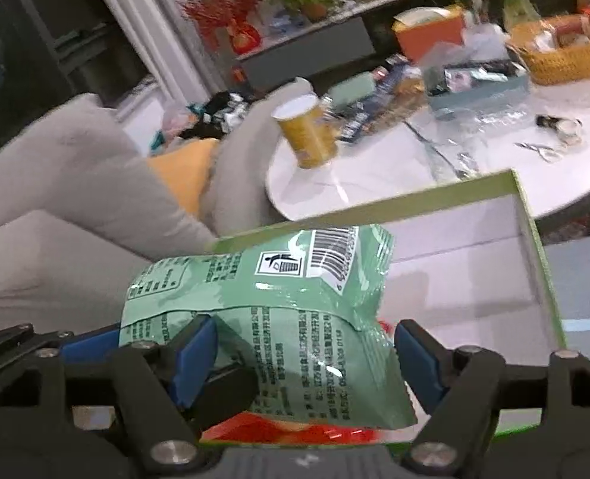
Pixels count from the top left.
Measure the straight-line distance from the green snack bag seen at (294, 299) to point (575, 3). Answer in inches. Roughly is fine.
Roughly 94 in.
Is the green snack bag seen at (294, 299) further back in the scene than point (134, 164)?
No.
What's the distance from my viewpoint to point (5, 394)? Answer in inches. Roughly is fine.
Roughly 3 in.
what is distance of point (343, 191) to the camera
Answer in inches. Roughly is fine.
Roughly 28 in.
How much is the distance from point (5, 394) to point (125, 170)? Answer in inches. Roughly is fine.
Roughly 19 in.
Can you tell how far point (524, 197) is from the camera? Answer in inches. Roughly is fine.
Roughly 11 in.
